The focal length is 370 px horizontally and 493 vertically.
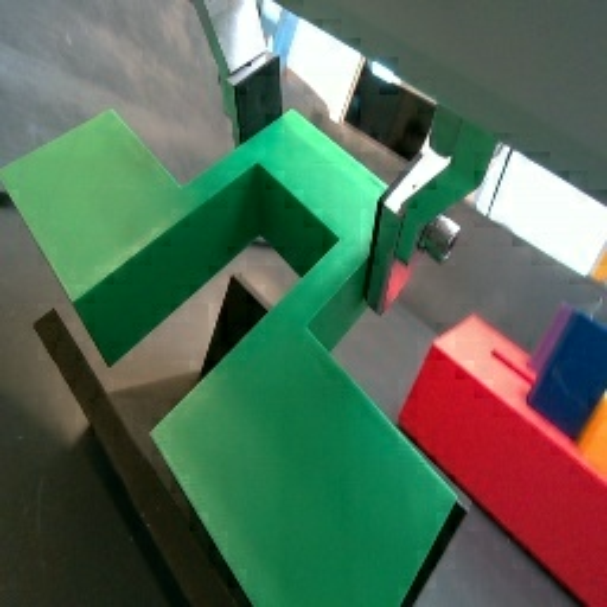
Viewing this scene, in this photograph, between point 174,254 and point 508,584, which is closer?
point 174,254

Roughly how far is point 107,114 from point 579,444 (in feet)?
0.945

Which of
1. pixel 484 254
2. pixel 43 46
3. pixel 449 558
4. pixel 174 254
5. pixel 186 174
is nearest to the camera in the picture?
pixel 174 254

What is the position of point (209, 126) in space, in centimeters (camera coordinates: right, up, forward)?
(-9.2, 14.0, 39.0)

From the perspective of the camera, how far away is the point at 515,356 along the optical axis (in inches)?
14.36

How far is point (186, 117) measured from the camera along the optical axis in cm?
36.3

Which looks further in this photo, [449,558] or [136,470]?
[449,558]

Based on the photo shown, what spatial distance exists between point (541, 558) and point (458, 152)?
0.214 m

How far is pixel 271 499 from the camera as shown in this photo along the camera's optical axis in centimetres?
8.5

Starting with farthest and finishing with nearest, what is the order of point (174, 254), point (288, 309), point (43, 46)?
1. point (43, 46)
2. point (174, 254)
3. point (288, 309)

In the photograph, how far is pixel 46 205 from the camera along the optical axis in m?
0.127

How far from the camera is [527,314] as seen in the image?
1.570 ft

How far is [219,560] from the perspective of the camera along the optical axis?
0.084 metres

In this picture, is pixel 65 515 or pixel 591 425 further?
pixel 591 425

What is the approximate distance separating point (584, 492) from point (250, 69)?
23.8cm

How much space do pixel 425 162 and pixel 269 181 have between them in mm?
60

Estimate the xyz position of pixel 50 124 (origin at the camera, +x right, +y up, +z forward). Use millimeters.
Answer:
(-167, 91, 249)

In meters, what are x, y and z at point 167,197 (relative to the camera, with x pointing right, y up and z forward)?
(-0.046, 0.028, 0.131)

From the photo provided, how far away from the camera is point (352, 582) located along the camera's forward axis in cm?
7.9

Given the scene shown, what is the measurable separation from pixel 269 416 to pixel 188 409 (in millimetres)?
21

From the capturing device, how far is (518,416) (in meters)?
0.220

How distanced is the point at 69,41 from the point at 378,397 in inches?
12.06

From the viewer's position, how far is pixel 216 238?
144 millimetres
